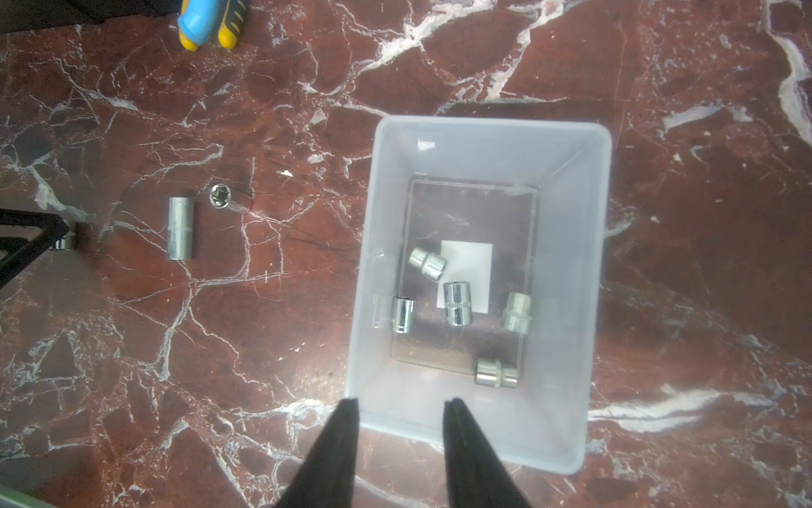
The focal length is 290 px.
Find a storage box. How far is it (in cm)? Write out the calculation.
Pixel: (571, 285)
Endpoints: (357, 279), (597, 300)
Size in the image = sqrt((597 - 357)^2 + (300 - 279)^2) = 241 px
Actual size: about 10.9 cm
Depth = focal length * actual size / size in the image = 290 * 10.9 / 241 = 13.1 cm
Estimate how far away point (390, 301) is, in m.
0.20
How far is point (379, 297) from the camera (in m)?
0.17
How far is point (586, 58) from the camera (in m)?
0.20
